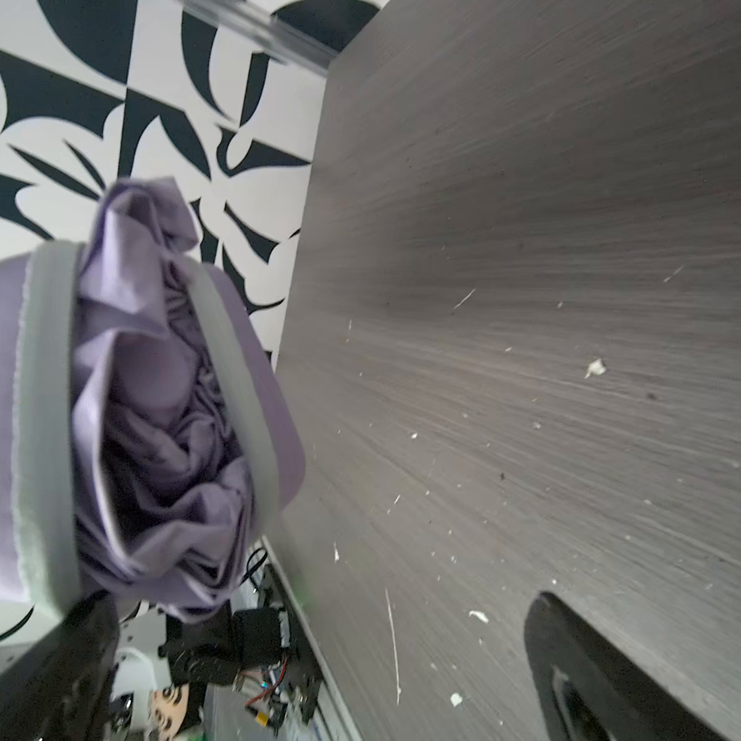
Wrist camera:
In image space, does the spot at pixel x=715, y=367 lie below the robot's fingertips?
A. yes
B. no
B

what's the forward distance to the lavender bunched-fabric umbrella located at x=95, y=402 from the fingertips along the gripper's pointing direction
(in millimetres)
6 mm

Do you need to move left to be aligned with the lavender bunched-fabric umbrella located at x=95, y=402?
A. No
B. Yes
B

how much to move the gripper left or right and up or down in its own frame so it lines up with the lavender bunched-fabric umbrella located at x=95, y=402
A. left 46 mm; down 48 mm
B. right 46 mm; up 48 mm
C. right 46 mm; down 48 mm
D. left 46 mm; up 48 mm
D

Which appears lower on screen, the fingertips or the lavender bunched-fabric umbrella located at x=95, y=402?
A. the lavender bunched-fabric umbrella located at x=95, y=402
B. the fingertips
B

